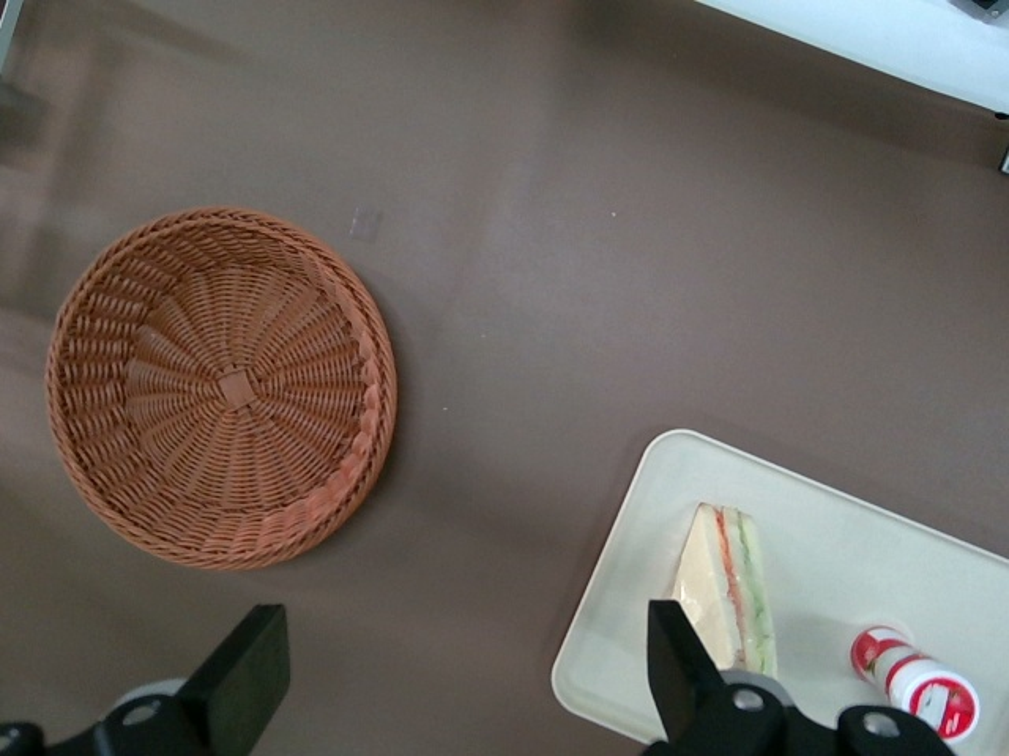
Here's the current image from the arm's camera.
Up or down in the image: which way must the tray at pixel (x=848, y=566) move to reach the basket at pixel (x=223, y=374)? up
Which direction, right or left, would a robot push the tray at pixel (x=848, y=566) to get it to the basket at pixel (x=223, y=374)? left
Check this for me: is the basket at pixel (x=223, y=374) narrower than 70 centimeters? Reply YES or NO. YES
